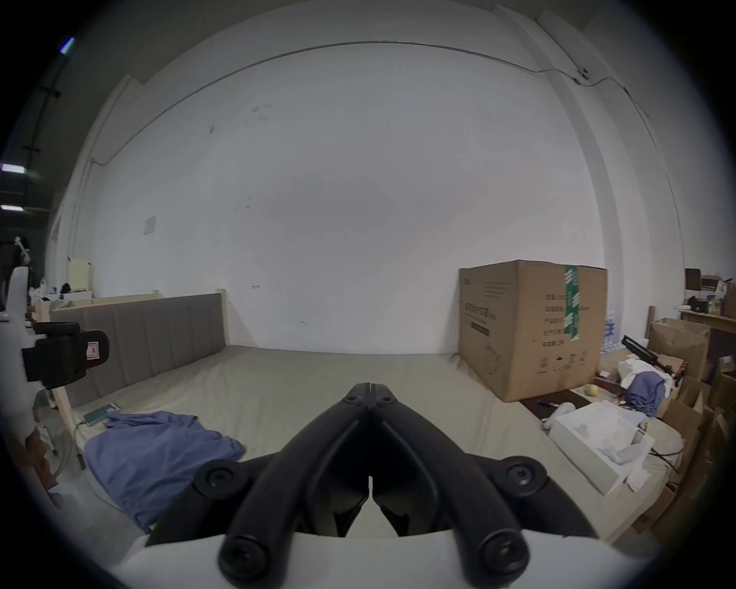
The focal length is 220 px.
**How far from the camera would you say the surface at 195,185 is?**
Approximately 129.3cm.

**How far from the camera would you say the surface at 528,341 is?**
Approximately 59.6cm.

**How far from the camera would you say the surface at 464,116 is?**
Approximately 112.2cm.

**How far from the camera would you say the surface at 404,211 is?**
Approximately 121.0cm.

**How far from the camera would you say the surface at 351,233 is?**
Approximately 123.9cm.

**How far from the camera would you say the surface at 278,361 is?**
Approximately 105.1cm.

